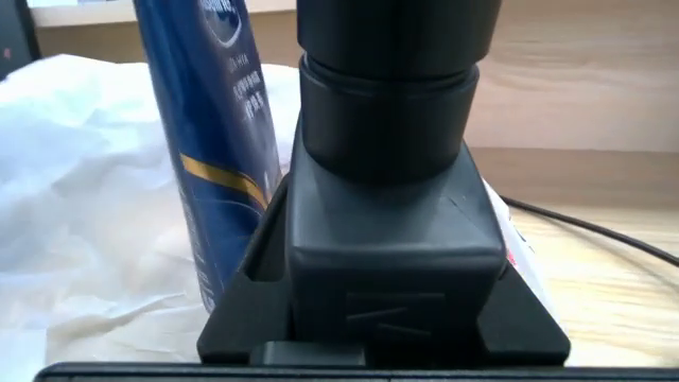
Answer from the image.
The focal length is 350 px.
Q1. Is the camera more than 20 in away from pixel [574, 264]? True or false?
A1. false

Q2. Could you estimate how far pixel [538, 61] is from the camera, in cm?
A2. 36.8 cm

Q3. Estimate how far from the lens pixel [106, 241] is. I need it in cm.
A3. 20.5 cm

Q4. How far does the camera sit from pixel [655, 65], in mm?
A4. 346 mm

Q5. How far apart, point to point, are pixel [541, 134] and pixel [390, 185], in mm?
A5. 408 mm

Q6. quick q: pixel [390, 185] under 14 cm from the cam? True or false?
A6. true

